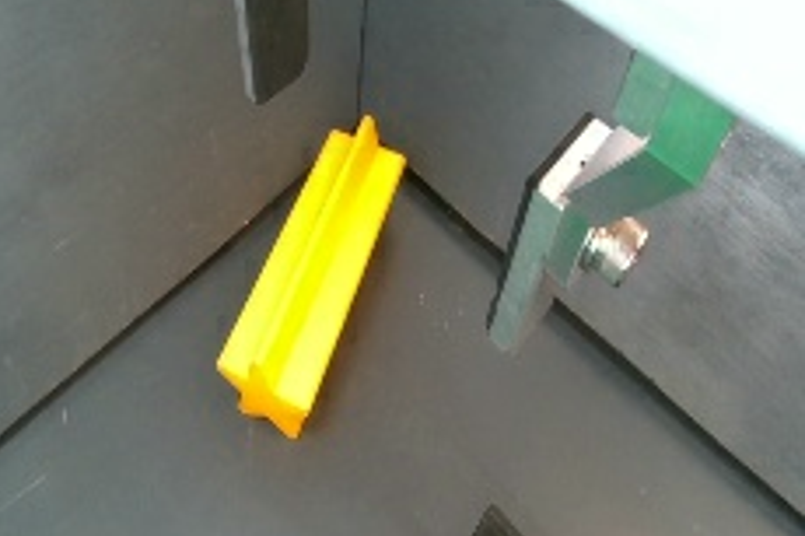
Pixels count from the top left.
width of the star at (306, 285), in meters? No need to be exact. 0.05
